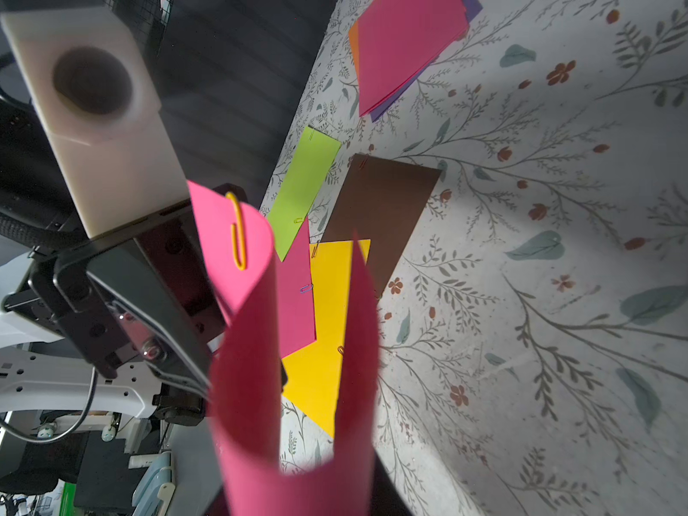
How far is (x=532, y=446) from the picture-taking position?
0.633 feet

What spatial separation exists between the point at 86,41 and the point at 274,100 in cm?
62.1

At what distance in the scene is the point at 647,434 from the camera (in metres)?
0.163

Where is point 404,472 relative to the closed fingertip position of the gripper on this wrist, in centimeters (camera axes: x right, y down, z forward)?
(5.9, 11.5, 15.3)

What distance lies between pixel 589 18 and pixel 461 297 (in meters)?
0.205

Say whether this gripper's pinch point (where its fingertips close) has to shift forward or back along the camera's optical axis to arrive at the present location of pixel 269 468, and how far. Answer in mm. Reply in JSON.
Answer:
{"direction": "back", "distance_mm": 31}

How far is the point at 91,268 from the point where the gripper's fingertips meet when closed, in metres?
0.102

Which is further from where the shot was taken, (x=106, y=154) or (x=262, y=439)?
(x=106, y=154)

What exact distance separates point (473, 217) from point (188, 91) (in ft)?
1.949

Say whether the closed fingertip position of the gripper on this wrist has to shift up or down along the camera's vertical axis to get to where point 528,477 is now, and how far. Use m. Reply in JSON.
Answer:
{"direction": "down", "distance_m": 0.074}

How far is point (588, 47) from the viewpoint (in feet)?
0.728

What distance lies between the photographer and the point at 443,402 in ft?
0.780

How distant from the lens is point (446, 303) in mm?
256

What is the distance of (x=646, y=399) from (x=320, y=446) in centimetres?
27.4

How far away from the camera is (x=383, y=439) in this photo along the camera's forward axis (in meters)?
0.270

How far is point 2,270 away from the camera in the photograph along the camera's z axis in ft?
0.669

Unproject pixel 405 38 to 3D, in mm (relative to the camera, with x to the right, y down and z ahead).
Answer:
(76, -263, 379)

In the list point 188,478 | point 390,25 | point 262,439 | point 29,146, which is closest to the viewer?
point 262,439

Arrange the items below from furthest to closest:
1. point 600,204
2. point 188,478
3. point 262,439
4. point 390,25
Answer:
point 188,478
point 390,25
point 600,204
point 262,439

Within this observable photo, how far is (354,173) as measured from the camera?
39.8 cm

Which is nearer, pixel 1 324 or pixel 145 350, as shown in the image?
pixel 145 350

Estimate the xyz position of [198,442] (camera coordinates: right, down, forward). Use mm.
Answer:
(-328, 383, 614)

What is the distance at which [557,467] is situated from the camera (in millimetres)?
183

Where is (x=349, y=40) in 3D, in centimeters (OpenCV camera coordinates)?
(0.7, -34.8, 49.5)

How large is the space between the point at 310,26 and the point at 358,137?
39.2cm

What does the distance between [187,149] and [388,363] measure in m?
0.582

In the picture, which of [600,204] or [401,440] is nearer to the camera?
[600,204]
